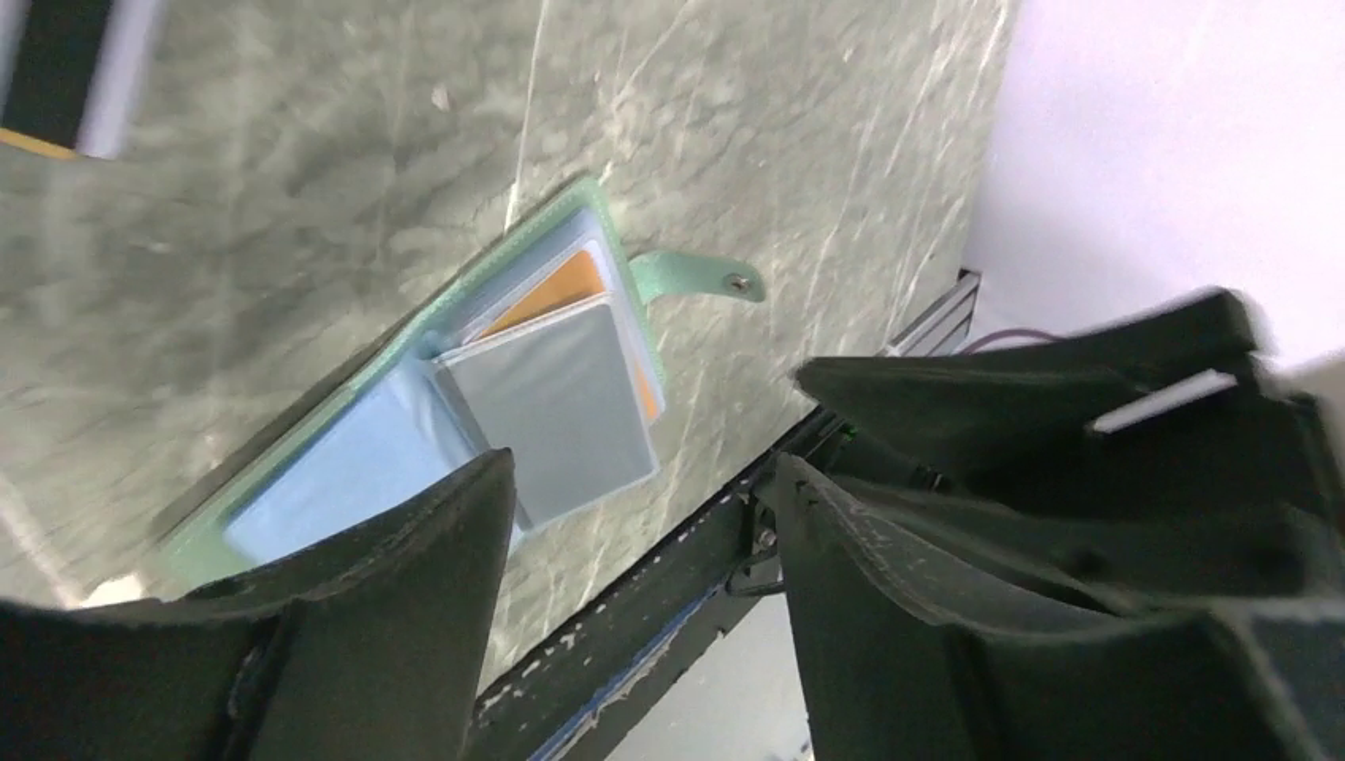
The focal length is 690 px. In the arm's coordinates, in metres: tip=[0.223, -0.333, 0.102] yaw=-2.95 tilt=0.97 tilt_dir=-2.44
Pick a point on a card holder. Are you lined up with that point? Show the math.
Card holder: at (305, 482)
Going straight down, the gripper lands at: (438, 369)
Error right in the image ~ -0.039 m
Error up in the image ~ -0.020 m
Image right, in the arm's axes = (cos(yaw), sin(yaw)) = (cos(-2.95), sin(-2.95)) = (-0.982, -0.190)
Image up, in the arm's axes = (-sin(yaw), cos(yaw)) = (0.190, -0.982)
Move = error right * image right + error up * image up = -0.039 * (-0.982, -0.190) + (-0.020) * (0.190, -0.982) = (0.034, 0.027) m
Goal = tip + move = (0.223, -0.333) + (0.034, 0.027) = (0.257, -0.306) m
Distance to move = sqrt(0.034**2 + 0.027**2) = 0.043 m
Lined up (within 0.02 m)? 0.043 >= 0.02, so no
